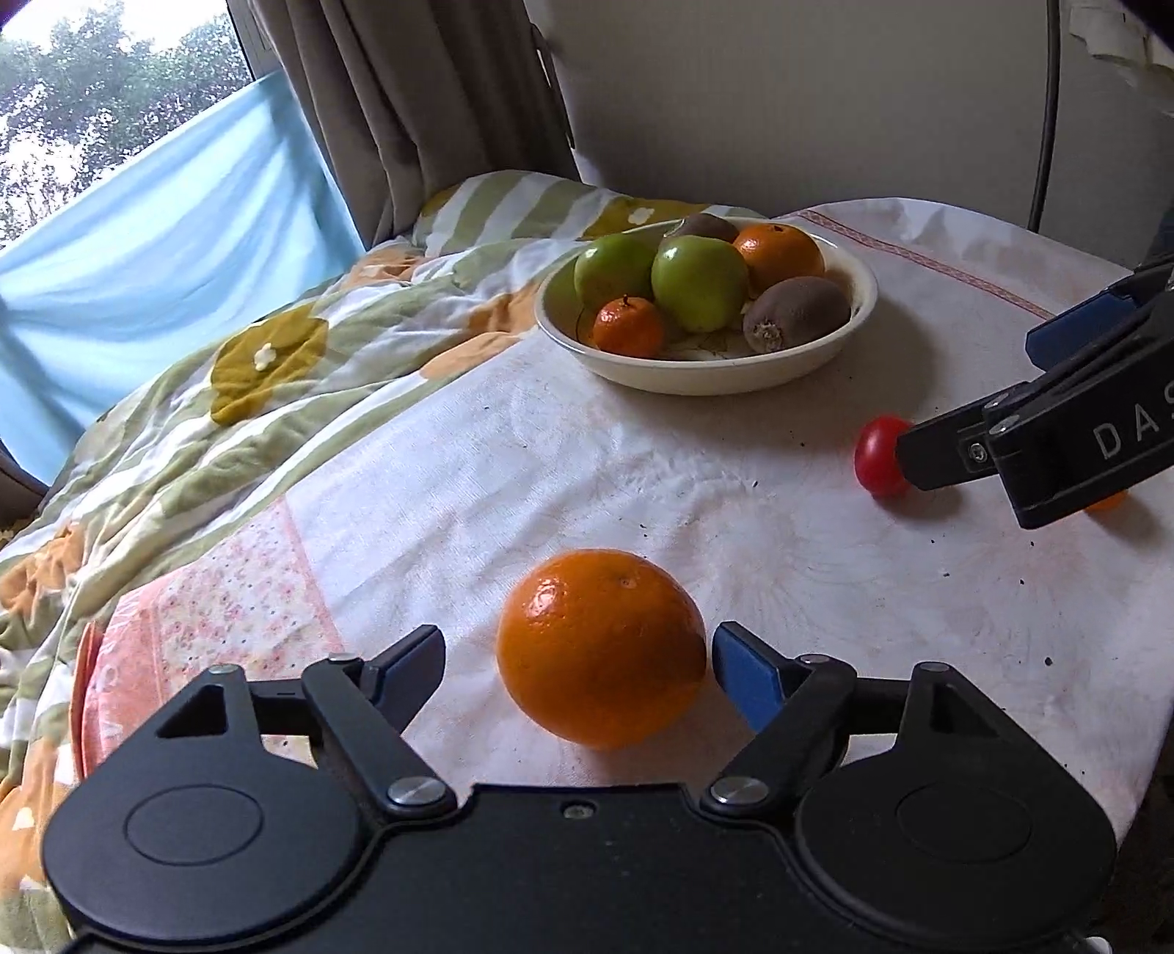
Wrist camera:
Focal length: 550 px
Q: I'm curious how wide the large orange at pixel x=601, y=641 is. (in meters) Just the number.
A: 0.055
